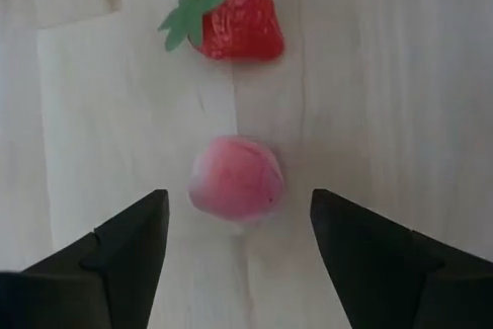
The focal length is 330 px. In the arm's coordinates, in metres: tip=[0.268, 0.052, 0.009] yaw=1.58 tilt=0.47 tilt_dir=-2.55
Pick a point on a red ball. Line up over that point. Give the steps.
Red ball: pixel (237, 181)
Going straight down, the gripper lands at: (242, 207)
Error right in the picture ≈ 0.000 m
Error up in the picture ≈ 0.008 m
Picture right, in the arm's axes = (cos(yaw), sin(yaw)) = (cos(1.58), sin(1.58)) = (-0.009, 1.000)
Picture up, in the arm's axes = (-sin(yaw), cos(yaw)) = (-1.000, -0.009)
Move = error right × picture right + error up × picture up = 0.000 × (-0.009, 1.000) + 0.008 × (-1.000, -0.009) = (-0.008, 0.000) m
Goal = tip + move = (0.268, 0.052) + (-0.008, 0.000) = (0.260, 0.052) m
Distance to move = √((-0.008)² + 0.000²) = 0.008 m
Lined up to begin with (within 0.02 m)? 0.008 < 0.02, so yes
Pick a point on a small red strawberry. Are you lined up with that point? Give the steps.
Small red strawberry: pixel (224, 16)
Going straight down, the gripper lands at: (242, 207)
Error right in the picture ≈ -0.002 m
Error up in the picture ≈ 0.060 m
Picture right, in the arm's axes = (cos(yaw), sin(yaw)) = (cos(1.58), sin(1.58)) = (-0.009, 1.000)
Picture up, in the arm's axes = (-sin(yaw), cos(yaw)) = (-1.000, -0.009)
Move = error right × picture right + error up × picture up = -0.002 × (-0.009, 1.000) + 0.060 × (-1.000, -0.009) = (-0.060, -0.003) m
Goal = tip + move = (0.268, 0.052) + (-0.060, -0.003) = (0.208, 0.049) m
Distance to move = √((-0.060)² + (-0.003)²) = 0.060 m
Lined up (within 0.02 m)? 0.060 ≥ 0.02, so no
